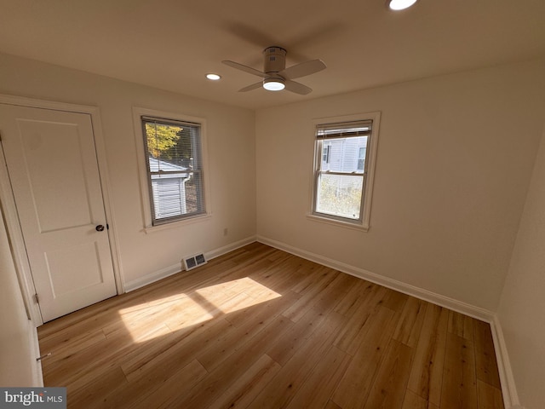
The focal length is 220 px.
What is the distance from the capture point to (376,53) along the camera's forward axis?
1746 mm

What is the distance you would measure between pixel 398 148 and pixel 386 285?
5.70 ft

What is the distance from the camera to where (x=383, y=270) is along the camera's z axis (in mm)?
2844

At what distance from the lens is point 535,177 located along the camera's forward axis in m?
1.80

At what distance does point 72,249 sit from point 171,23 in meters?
2.33

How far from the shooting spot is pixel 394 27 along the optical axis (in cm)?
140

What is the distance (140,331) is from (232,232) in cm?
204

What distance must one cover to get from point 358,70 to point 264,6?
1.24 metres

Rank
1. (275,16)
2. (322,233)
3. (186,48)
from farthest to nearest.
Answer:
(322,233), (186,48), (275,16)

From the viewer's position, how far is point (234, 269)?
10.6 ft

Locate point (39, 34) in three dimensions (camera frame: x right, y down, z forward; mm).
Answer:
(-1621, -1182, 1503)

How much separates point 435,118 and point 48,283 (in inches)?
168

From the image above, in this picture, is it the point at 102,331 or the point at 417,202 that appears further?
the point at 417,202

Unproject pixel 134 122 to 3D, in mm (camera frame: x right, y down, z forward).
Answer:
(-1597, -954, 2508)

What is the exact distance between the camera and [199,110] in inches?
121

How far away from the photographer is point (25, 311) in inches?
77.9

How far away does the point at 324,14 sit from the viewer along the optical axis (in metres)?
1.29

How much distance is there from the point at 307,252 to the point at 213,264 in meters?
1.54

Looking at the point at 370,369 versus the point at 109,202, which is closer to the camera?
the point at 370,369

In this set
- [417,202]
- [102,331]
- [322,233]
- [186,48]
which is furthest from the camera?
[322,233]

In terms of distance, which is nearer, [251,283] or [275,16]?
[275,16]

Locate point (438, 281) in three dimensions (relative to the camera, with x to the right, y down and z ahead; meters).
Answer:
(1.88, 0.88, 2.46)

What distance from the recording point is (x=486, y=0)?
115 cm
